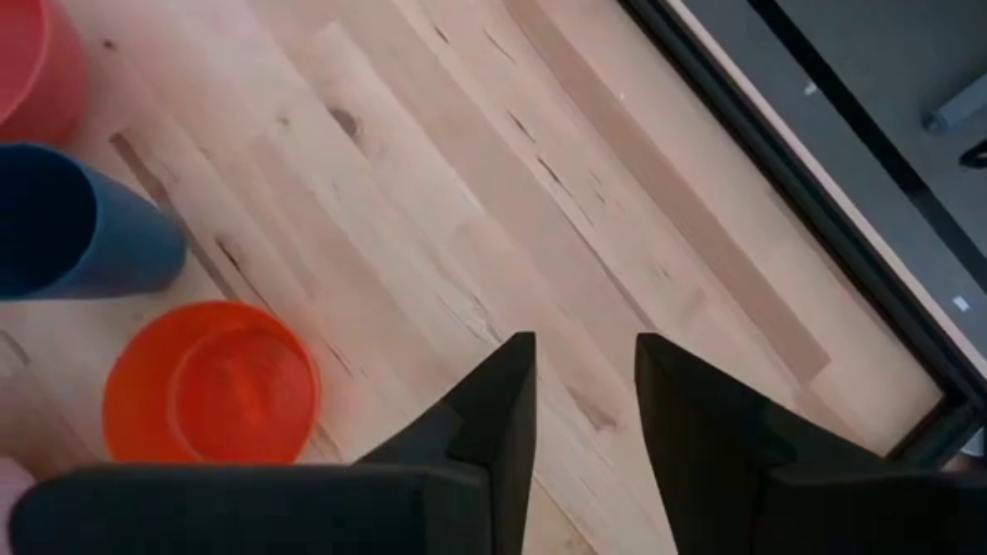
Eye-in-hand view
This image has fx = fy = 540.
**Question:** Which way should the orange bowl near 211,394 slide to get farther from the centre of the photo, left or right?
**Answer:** left

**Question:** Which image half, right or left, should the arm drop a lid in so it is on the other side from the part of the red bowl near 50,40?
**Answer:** right

